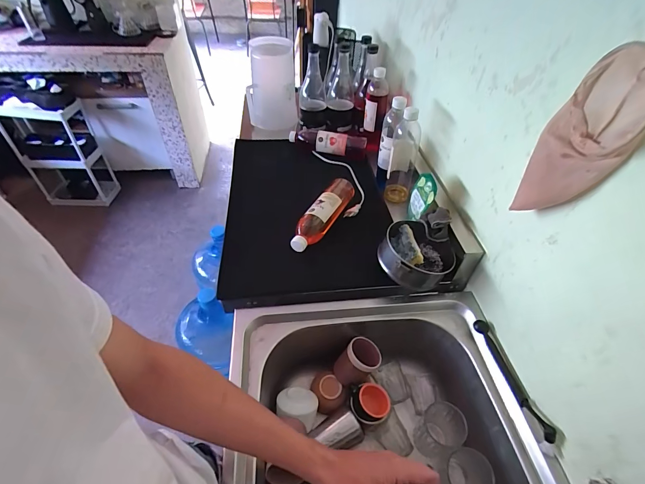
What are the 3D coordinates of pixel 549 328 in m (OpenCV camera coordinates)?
(0.333, 0.127, 0.482)

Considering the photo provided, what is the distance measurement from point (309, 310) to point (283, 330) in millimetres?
62

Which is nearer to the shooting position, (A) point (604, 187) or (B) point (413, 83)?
(A) point (604, 187)

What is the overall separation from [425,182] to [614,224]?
37.0 centimetres

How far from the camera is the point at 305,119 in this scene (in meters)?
1.039

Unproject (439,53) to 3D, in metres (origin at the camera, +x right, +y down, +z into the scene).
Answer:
(0.282, -0.454, 0.791)

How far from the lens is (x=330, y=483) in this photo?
343 mm

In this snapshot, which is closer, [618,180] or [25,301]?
[25,301]

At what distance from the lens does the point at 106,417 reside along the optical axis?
25.2 centimetres

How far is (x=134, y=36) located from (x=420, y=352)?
208.4cm

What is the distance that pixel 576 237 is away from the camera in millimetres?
435

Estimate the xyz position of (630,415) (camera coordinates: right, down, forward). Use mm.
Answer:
(352, 198, 375)

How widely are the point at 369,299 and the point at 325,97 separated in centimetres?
67.3

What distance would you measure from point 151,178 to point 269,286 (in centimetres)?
162.4

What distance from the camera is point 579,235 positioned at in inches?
16.95

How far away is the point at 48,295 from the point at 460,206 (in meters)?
0.690

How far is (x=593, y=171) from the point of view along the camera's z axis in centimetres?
38.0

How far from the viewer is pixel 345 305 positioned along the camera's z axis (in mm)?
651

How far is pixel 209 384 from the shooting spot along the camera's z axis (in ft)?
1.173

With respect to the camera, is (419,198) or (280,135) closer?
(419,198)

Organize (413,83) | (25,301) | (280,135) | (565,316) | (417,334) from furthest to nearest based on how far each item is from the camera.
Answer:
(280,135) > (413,83) > (417,334) > (565,316) > (25,301)

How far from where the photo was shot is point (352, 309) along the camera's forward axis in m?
0.650

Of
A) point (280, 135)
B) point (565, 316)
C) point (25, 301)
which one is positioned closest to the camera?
point (25, 301)
